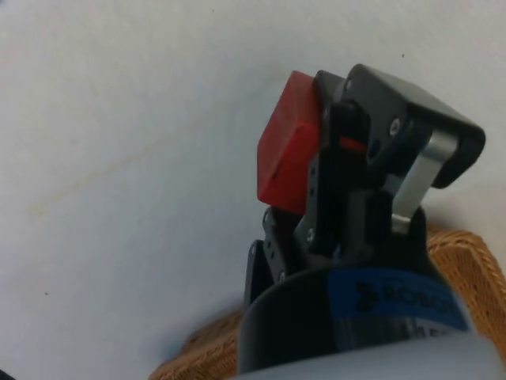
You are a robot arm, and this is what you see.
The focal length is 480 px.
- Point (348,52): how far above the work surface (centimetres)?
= 0.0
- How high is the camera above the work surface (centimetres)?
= 38.1
